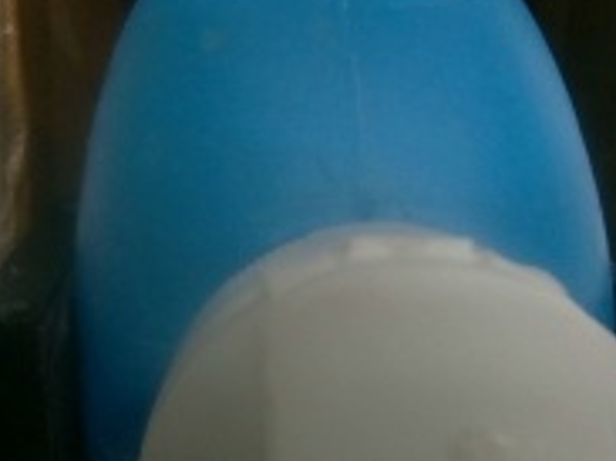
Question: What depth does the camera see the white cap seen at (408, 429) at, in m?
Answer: ~0.053 metres

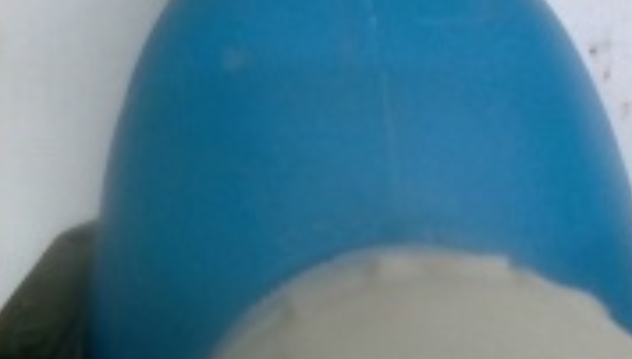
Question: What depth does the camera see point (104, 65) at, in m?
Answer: ~0.469 metres

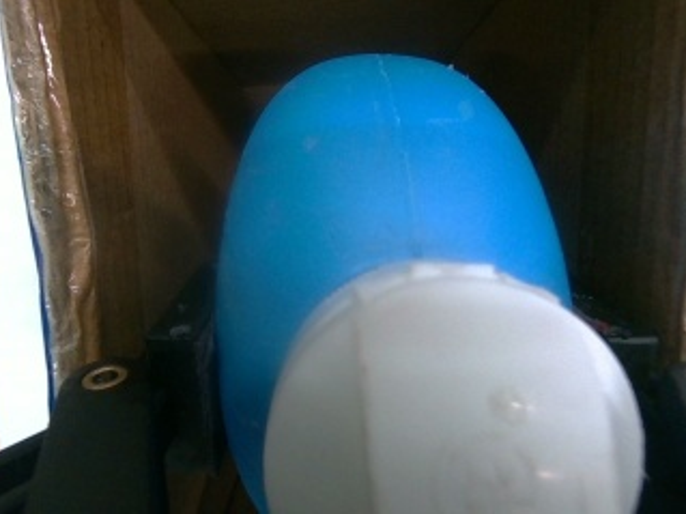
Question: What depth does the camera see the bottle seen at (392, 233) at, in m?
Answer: ~0.072 metres

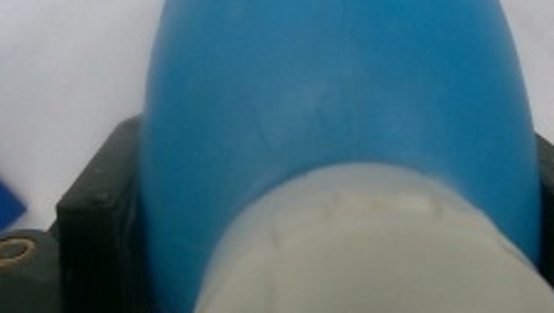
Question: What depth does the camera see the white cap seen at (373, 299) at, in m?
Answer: ~0.052 metres

